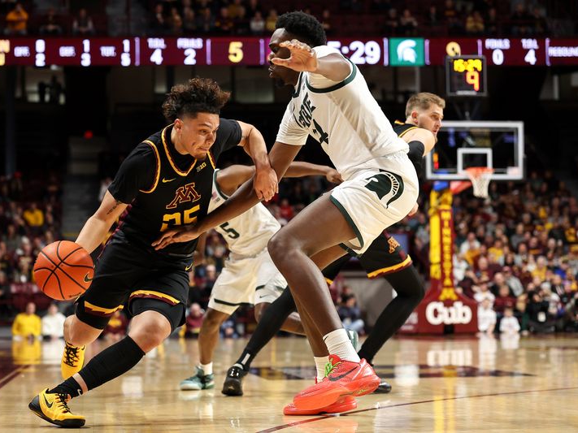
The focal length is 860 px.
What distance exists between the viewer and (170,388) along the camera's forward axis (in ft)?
20.1

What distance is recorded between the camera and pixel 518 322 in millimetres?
14873

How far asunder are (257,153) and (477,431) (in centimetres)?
194

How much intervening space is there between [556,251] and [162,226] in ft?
45.5

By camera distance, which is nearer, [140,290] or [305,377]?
[140,290]

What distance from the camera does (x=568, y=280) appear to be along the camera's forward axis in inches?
636

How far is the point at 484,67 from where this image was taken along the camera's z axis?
13801 millimetres

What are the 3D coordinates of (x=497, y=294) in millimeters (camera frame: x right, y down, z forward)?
(3717, 1394, 15287)

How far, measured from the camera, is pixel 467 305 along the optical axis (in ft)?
46.6

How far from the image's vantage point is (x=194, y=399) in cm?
543

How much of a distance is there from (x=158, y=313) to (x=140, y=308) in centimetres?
13

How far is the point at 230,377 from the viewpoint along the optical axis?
5679 mm

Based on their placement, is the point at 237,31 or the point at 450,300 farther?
the point at 237,31

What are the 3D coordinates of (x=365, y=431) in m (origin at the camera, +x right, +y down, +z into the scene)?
(0.35, 0.98, 3.90)

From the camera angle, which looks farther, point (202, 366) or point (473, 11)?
point (473, 11)

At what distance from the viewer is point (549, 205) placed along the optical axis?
19.8 meters

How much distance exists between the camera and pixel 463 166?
530 inches

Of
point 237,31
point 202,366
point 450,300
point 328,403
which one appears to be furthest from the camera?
point 237,31

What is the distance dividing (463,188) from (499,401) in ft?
31.5

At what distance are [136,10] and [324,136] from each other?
19.1m

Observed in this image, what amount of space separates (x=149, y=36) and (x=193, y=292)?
20.0ft

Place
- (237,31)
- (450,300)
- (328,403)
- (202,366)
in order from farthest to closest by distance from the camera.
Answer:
1. (237,31)
2. (450,300)
3. (202,366)
4. (328,403)

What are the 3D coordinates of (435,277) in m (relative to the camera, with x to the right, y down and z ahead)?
(2.42, 1.01, 14.16)
